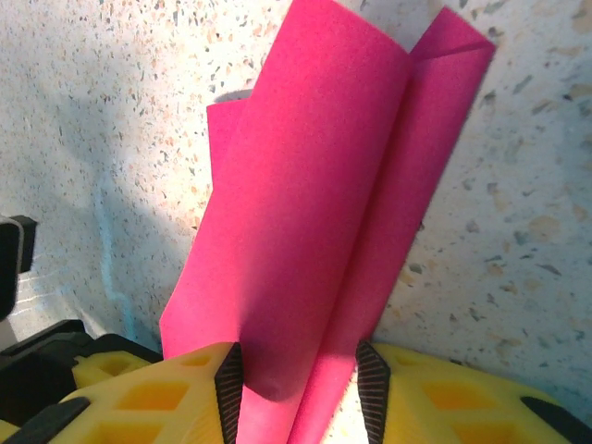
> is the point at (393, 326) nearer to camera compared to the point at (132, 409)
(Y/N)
N
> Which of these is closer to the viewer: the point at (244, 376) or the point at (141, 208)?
point at (244, 376)
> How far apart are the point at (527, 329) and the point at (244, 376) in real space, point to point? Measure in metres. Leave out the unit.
0.073
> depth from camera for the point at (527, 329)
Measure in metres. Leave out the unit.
0.068
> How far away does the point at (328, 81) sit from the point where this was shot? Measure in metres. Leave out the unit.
0.073
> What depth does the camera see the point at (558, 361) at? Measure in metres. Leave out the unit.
0.066
